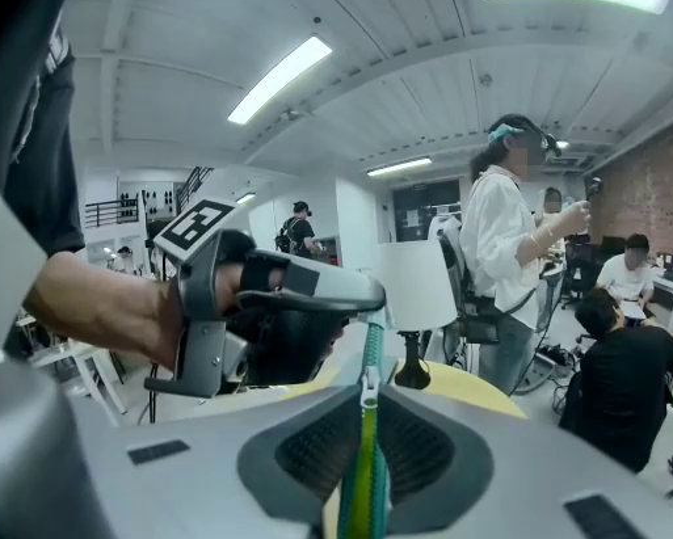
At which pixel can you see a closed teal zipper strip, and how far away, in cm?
[371,345], 13.8 cm

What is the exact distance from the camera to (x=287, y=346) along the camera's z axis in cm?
16.3

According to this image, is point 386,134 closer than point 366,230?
Yes

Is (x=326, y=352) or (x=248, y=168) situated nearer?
(x=326, y=352)

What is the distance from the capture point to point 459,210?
4179 millimetres

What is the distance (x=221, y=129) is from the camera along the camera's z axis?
2379 millimetres

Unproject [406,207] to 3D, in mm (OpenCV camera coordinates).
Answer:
(1793, -1661, 4924)

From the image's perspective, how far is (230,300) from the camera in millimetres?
144

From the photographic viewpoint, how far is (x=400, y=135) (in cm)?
296.8

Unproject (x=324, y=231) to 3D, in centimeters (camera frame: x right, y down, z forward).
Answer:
(-24.3, -76.4, 398.7)

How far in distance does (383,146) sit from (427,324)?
155.87 inches

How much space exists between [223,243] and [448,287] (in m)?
0.382

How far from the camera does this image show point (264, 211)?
5171 millimetres

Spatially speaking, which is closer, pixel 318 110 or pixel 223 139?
pixel 318 110

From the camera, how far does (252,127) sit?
8.298ft

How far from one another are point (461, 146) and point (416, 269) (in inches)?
150.71

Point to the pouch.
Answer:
(357,505)

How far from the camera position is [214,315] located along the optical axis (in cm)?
12.5

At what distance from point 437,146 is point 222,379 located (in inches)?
164.33
